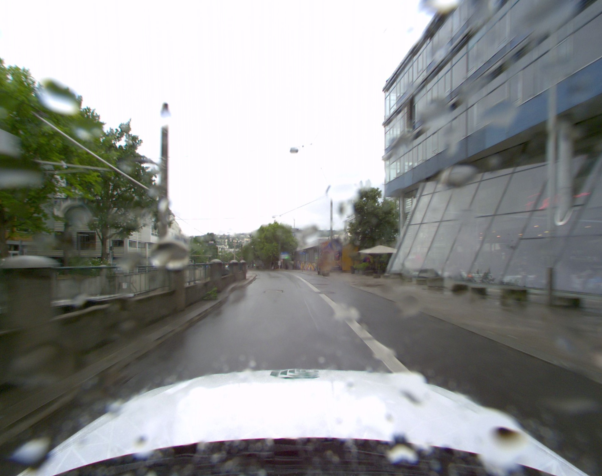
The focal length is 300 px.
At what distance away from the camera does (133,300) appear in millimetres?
5667

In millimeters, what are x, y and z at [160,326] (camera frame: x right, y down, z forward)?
(-3042, 1899, 6205)

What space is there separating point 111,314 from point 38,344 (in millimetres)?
1597

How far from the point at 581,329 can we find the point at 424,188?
18882 millimetres

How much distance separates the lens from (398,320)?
699cm

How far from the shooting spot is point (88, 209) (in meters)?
31.8

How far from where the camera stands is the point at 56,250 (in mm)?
46047

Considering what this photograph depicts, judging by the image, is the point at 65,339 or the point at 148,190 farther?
the point at 148,190

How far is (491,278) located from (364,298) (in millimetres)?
10296

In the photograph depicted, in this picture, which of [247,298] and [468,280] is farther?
[468,280]

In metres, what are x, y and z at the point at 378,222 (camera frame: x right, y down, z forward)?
(9.70, -1.80, 37.90)

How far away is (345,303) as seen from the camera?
9686 mm

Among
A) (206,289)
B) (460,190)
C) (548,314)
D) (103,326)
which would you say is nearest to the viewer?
(103,326)

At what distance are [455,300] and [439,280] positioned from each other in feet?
18.3

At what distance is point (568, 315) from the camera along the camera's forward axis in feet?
25.2

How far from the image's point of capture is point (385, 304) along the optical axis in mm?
9331

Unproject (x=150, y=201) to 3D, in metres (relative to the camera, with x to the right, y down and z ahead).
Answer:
(-20.13, -4.72, 39.18)

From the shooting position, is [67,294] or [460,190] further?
[460,190]

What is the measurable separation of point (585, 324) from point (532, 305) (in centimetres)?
308

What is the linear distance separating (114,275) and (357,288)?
11.6 meters

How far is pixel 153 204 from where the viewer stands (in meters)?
38.6

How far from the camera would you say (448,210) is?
23.0 meters

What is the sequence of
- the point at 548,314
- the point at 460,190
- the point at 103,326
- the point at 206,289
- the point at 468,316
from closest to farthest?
the point at 103,326
the point at 468,316
the point at 548,314
the point at 206,289
the point at 460,190
